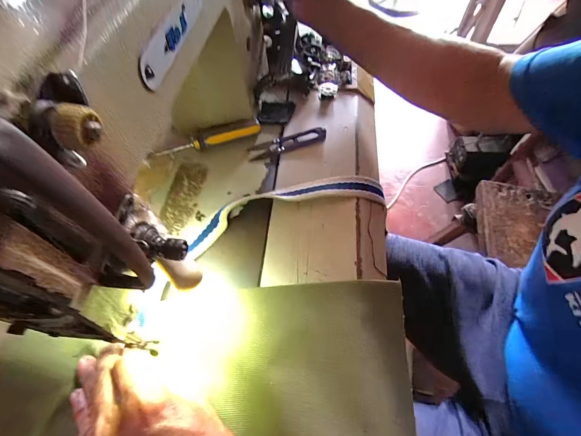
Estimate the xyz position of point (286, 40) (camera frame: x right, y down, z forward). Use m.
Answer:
(-0.007, -0.261, 0.449)

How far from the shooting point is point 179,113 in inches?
16.78

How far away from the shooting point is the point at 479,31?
1.538 m

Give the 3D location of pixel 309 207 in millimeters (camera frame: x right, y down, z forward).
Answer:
(20, -11, 326)

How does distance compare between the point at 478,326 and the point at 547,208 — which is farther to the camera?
the point at 547,208

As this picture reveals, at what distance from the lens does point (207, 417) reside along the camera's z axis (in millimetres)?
198

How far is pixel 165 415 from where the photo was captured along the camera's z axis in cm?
18.0

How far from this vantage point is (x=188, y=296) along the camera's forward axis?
0.281 m

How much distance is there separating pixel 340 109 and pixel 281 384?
34.6 centimetres

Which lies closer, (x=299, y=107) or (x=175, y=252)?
(x=175, y=252)

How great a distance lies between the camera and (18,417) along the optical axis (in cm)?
23.1

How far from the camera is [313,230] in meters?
0.316

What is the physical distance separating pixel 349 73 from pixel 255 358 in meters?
0.400

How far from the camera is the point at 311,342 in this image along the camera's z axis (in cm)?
25.1

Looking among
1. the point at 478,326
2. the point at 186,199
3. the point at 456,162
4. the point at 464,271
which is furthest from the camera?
the point at 456,162

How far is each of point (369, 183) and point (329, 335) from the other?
18.5 centimetres

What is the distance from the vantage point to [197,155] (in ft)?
1.246

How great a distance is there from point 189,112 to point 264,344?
330mm

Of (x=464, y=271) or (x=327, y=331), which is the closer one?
(x=327, y=331)

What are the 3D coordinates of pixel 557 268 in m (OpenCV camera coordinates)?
(0.222, 0.042, 0.253)

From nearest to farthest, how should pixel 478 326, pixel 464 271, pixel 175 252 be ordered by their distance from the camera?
pixel 175 252
pixel 478 326
pixel 464 271

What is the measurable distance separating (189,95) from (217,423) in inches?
14.58

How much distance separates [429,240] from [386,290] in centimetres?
69.9
